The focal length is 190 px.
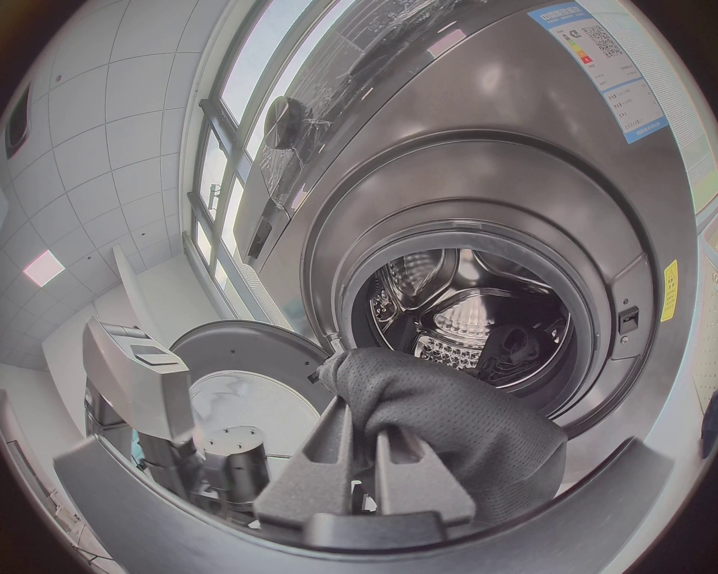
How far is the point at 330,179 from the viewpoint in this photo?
179 mm

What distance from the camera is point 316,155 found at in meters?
0.170

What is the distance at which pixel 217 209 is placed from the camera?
198.9 centimetres

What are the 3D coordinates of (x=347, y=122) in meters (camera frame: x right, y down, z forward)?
(-0.010, -0.144, 0.138)

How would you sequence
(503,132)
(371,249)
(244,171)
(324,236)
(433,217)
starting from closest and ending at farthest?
(503,132)
(433,217)
(371,249)
(324,236)
(244,171)

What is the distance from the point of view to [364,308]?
0.314m

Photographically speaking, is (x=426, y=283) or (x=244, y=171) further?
(x=244, y=171)

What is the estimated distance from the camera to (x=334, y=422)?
67mm

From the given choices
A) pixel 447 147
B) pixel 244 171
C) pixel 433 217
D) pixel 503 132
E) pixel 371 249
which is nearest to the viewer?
pixel 503 132

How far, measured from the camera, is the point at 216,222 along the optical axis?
7.102ft

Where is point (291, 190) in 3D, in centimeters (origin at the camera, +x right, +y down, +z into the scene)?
(-8.0, -11.6, 21.0)

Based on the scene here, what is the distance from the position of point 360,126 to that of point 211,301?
4185 millimetres

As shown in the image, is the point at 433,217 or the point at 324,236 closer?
the point at 433,217

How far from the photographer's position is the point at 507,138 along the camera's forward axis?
9.0cm

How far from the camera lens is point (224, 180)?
1.602m

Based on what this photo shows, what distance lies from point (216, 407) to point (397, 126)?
48.3cm

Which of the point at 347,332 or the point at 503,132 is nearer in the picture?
the point at 503,132

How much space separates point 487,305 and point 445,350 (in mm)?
176

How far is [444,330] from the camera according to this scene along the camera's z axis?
544 millimetres

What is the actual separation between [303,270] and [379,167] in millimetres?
182

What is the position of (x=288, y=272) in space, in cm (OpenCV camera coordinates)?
(-11.3, -2.4, 30.4)

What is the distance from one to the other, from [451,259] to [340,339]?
12.01 inches

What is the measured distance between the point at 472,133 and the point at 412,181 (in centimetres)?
6.1
